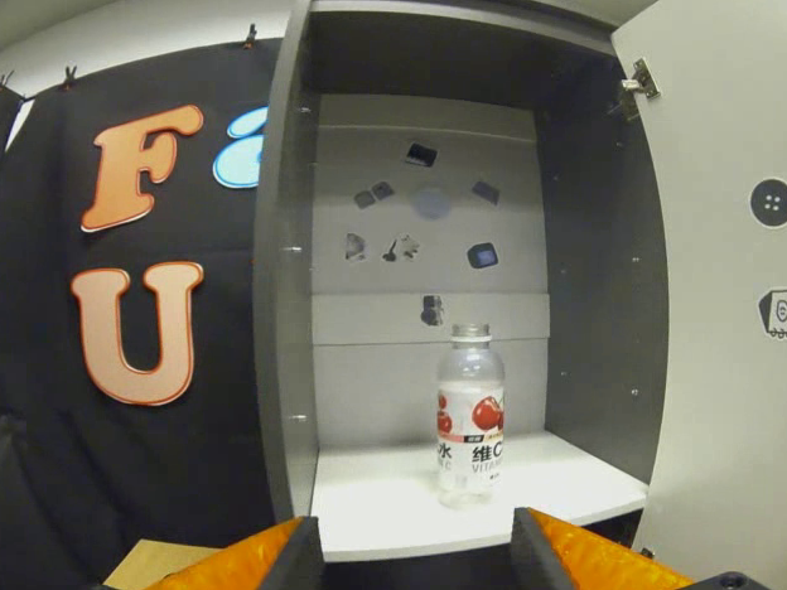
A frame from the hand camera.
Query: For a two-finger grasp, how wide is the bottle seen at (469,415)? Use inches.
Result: 2.5 inches
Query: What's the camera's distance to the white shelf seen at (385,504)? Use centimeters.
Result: 39.0 centimeters
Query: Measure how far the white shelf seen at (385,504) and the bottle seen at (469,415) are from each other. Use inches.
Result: 5.7 inches
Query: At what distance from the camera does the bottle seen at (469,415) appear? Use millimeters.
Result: 359 millimeters
